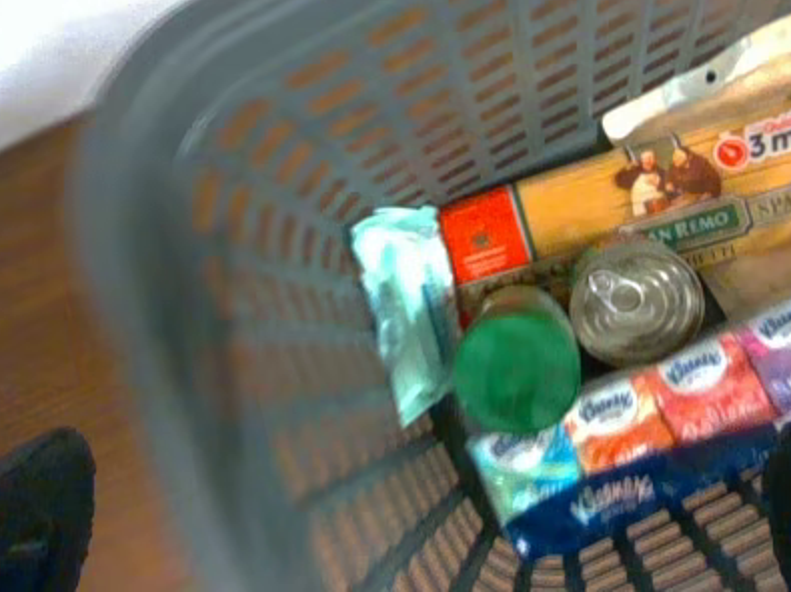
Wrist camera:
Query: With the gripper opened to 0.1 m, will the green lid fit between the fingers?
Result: yes
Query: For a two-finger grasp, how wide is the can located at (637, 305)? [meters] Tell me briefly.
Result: 0.074 m or so.
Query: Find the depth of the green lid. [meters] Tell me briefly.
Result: Around 0.335 m.
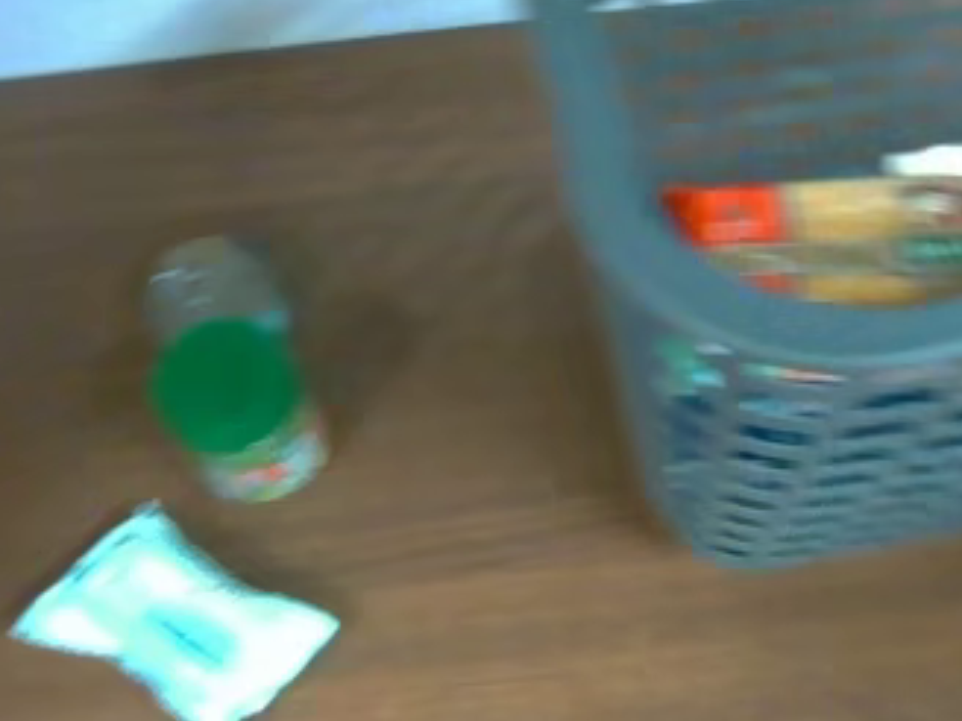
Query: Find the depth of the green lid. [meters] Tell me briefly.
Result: Around 0.454 m.
